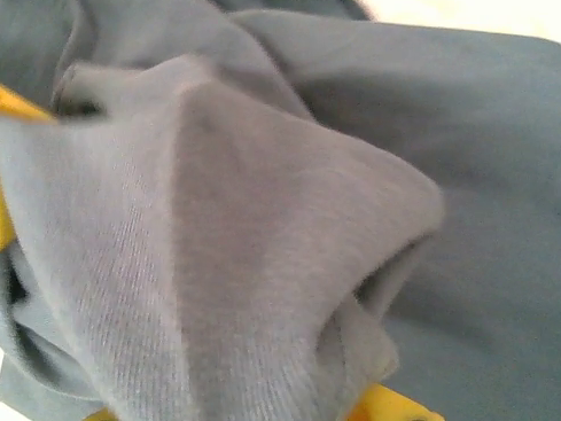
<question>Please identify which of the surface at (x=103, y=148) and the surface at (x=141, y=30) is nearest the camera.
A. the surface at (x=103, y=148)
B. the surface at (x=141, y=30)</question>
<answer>A</answer>
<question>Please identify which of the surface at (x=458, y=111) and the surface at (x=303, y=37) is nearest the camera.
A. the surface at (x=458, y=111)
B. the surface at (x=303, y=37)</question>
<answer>A</answer>
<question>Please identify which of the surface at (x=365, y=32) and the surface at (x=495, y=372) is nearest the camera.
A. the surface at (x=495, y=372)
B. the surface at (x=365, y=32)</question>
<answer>A</answer>
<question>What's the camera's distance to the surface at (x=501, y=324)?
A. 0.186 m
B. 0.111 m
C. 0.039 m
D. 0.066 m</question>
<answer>A</answer>
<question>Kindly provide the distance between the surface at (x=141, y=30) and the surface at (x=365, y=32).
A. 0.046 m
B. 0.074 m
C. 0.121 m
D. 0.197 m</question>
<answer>C</answer>
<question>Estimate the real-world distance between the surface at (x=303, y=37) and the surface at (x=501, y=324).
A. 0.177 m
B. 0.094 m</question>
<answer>A</answer>
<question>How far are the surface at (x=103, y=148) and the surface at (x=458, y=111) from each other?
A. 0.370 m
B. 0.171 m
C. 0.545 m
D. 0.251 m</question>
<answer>B</answer>
